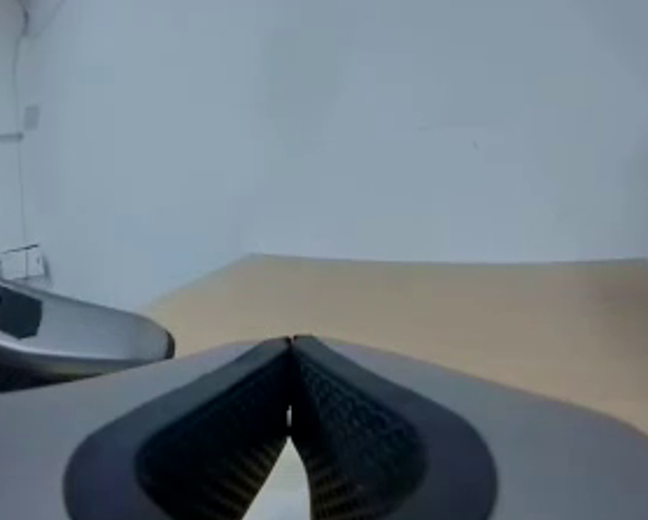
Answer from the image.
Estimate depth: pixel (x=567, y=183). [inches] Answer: 23.3 inches or so.
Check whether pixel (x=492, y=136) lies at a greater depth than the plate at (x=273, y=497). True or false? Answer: True.
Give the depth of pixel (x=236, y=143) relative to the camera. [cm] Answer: I'd say 97.2 centimeters.
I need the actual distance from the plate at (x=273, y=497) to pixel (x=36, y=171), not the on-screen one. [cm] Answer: My estimate is 274.4 centimeters.
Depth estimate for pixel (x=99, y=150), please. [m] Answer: About 1.432 meters from the camera.
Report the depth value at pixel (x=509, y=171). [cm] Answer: Around 64.1 centimeters.
